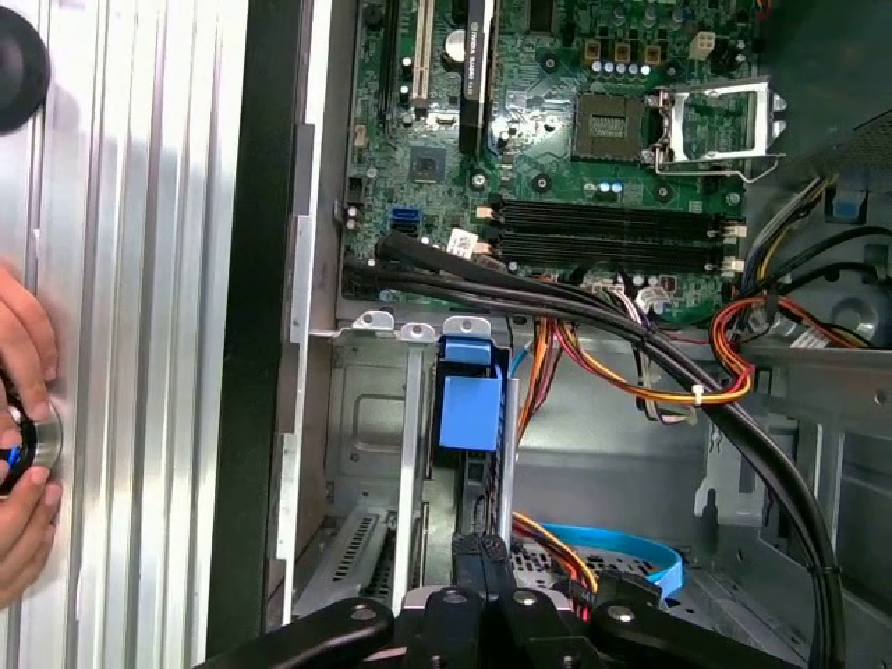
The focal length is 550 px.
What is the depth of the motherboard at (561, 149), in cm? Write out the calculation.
Physical span ≈ 21.9 cm
Opposite edges: (352, 134), (717, 161)
Span in pixels = √((717 - 352)² + (161 - 134)²) = 366 px
Depth = focal length × physical span / span in pixels = 550 × 21.9 / 366 = 32.9 cm
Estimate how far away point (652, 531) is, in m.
0.355
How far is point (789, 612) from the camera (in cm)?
27.2
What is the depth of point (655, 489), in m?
0.355
